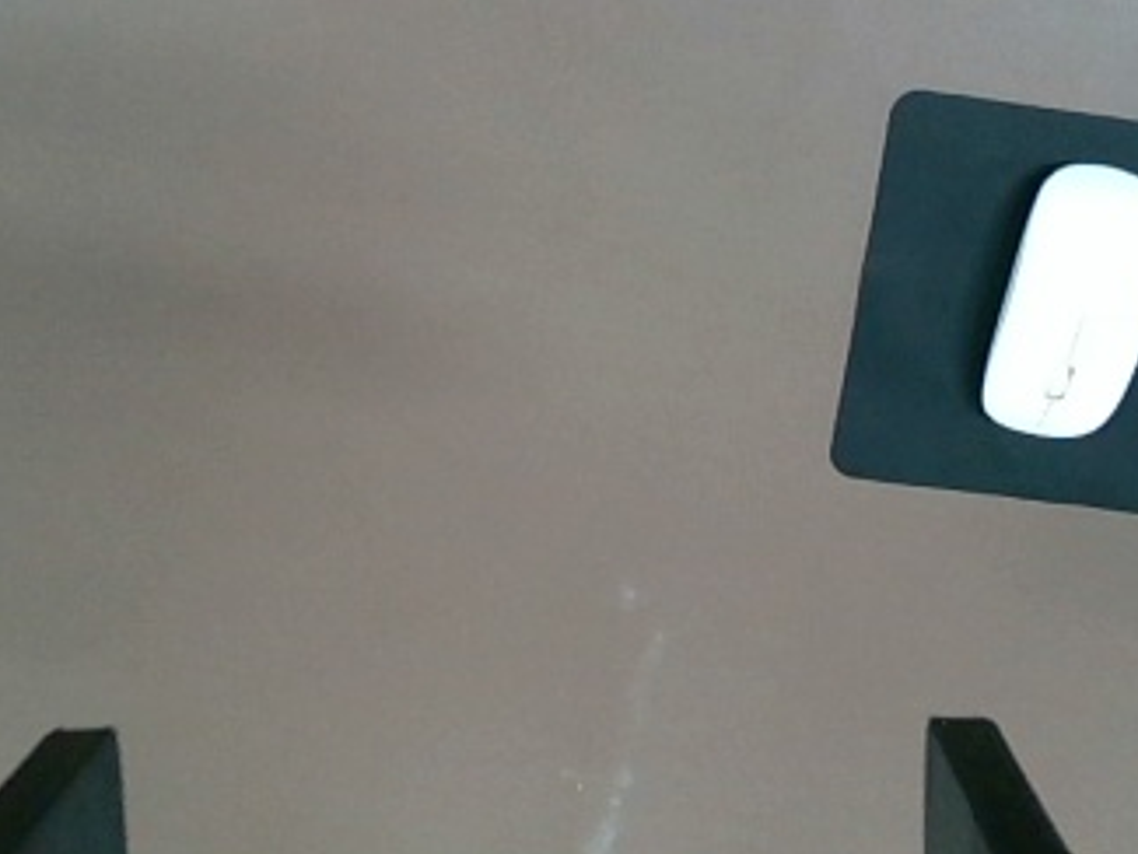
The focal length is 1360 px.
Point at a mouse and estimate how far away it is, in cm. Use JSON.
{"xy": [1076, 316], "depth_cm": 53.0}
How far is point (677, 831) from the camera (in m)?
0.601
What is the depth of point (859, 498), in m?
0.569
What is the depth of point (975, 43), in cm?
53.0
